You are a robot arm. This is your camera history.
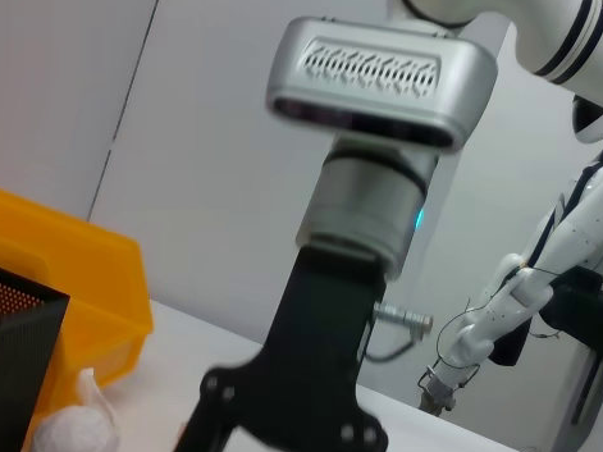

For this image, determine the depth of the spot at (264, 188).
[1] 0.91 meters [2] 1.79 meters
[1] 0.91 meters
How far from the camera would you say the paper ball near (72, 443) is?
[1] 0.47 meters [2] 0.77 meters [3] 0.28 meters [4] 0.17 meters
[1] 0.47 meters
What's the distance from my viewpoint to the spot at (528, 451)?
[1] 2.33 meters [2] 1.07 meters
[1] 2.33 meters
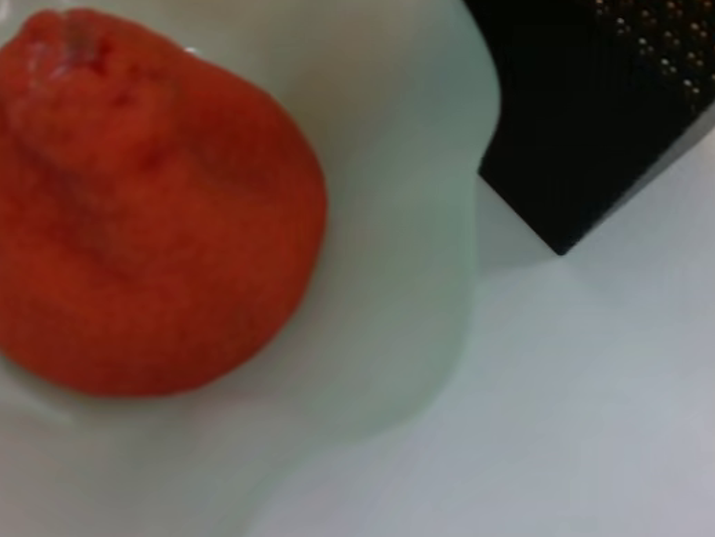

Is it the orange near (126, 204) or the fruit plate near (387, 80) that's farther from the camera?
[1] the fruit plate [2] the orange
[1] the fruit plate
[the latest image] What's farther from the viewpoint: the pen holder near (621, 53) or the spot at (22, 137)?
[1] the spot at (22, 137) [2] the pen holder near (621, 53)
[2] the pen holder near (621, 53)
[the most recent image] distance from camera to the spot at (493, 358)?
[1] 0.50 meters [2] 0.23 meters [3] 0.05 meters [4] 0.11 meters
[2] 0.23 meters
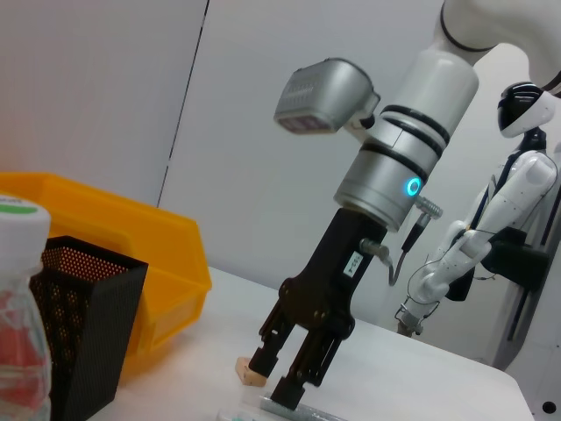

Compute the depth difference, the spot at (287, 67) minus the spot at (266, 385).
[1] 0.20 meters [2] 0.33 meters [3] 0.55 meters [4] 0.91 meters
[2] 0.33 meters
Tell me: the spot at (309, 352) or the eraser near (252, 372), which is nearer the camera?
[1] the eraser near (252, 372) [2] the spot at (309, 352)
[2] the spot at (309, 352)
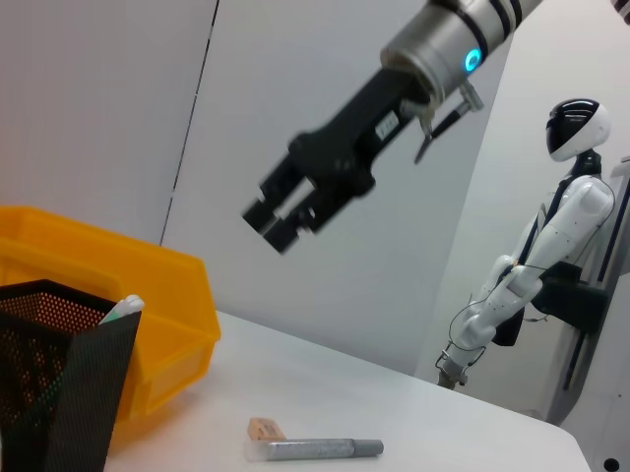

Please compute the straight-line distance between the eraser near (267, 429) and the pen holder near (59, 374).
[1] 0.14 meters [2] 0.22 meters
[2] 0.22 meters
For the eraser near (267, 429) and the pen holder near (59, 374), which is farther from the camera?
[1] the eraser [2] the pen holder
[1] the eraser
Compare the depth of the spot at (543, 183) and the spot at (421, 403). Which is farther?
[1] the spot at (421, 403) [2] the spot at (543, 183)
[2] the spot at (543, 183)
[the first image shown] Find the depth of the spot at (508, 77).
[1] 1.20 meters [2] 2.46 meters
[2] 2.46 meters
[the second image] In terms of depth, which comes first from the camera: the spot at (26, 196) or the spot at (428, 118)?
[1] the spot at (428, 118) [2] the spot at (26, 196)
[2] the spot at (26, 196)
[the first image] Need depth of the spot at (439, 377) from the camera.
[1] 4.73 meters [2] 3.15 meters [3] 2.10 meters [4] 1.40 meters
[3] 2.10 meters
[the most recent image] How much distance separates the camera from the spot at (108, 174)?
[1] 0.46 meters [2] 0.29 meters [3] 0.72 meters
[3] 0.72 meters
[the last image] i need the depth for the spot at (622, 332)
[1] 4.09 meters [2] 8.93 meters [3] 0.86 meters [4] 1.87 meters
[4] 1.87 meters
